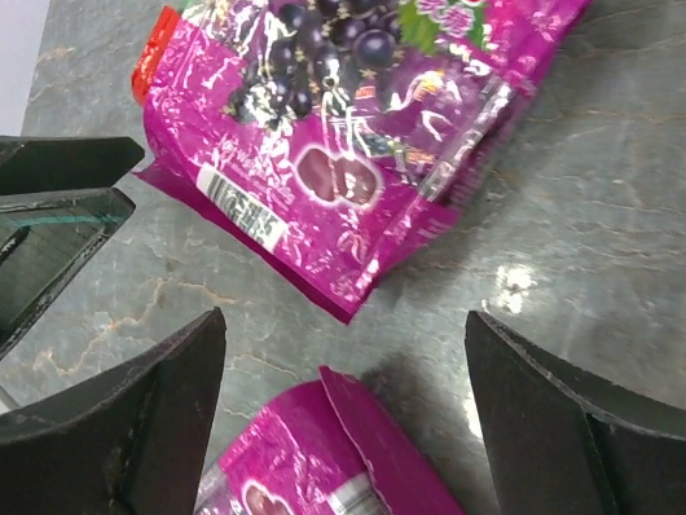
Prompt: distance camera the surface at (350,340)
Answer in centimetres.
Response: 26.5 cm

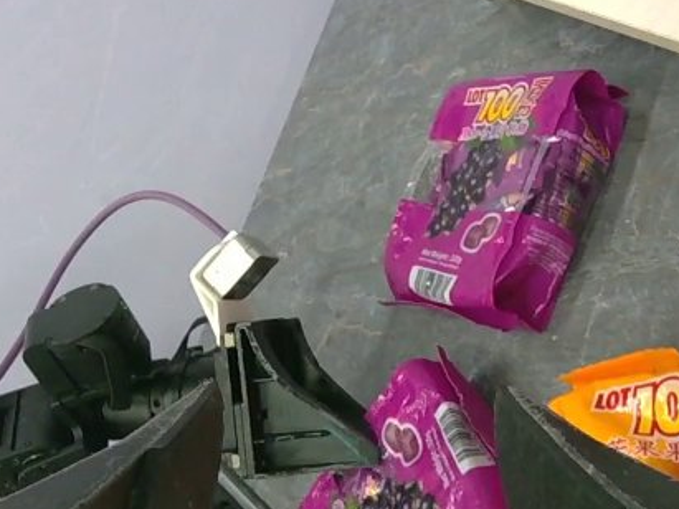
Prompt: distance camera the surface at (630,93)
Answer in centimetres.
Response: 42.1 cm

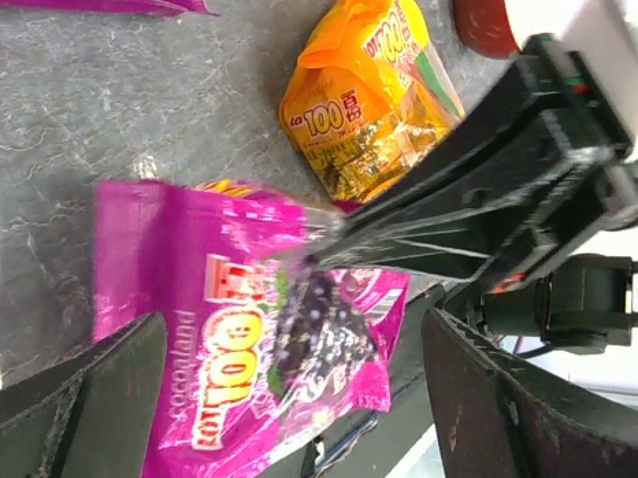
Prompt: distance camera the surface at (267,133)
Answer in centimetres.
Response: 33.8 cm

